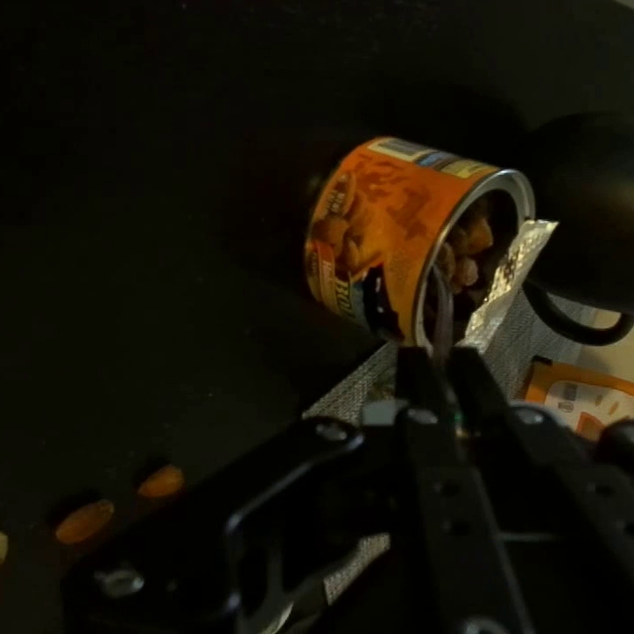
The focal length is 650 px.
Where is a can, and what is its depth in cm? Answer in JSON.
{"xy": [401, 187], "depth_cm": 23.6}
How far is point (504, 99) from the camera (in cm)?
34.8
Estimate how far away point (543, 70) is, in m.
0.368
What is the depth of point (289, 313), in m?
0.286
